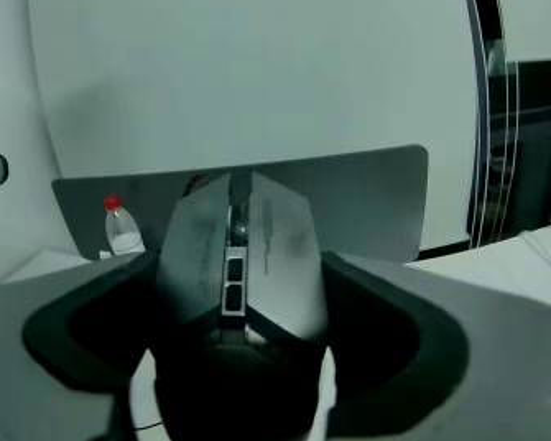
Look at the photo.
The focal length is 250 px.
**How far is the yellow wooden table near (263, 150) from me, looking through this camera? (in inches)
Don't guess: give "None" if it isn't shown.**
None

**Estimate the real-world distance between point (431, 148) and point (53, 249). (in inches)**
45.6 in

**Need to know if the computer mouse near (237, 255) is further from the camera than point (81, 204). Don't guess: give "None" if it isn't shown.**
No

**Point (329, 249): more than 40 in from the lens or not?**
No

